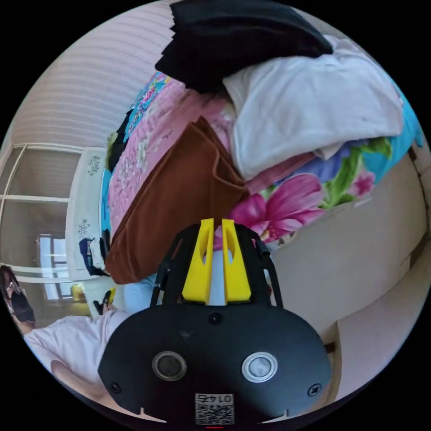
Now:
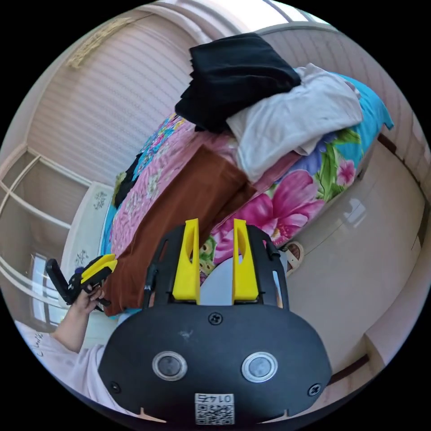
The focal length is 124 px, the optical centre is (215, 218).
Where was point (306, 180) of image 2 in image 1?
[313, 187]
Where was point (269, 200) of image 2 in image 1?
[263, 203]
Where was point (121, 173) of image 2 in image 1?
[112, 134]
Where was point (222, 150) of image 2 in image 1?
[215, 120]
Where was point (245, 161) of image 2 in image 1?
[240, 152]
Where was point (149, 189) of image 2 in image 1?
[138, 156]
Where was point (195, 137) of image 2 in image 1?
[186, 95]
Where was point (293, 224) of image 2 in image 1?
[285, 229]
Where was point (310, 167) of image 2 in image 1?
[323, 173]
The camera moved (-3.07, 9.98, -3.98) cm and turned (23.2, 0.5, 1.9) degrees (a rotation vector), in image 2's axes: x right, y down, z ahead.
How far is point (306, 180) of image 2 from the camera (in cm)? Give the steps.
Match in image 1: (313, 187)
Lens distortion: too large to triangulate
Estimated depth ≈ 22.6 cm
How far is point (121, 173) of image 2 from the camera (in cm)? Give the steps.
Match in image 1: (112, 134)
Lens distortion: too large to triangulate
Estimated depth ≈ 135.9 cm
